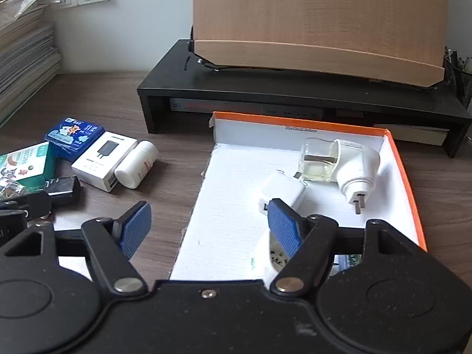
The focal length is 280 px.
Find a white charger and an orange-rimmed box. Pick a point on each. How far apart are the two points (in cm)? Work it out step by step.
White charger: pixel (280, 186), depth ≈ 26.7 cm
Orange-rimmed box: pixel (226, 227), depth ≈ 26.7 cm
Offset across the image ≈ 6.8 cm
Depth offset = 26.7 - 26.7 = 0.0 cm
Straight-line distance = sqrt(offset across the image^2 + depth offset^2) = sqrt(6.8^2 + 0.0^2) = 6.8 cm
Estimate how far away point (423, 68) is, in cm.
29.5
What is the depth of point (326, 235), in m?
0.079
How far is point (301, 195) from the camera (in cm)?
25.8
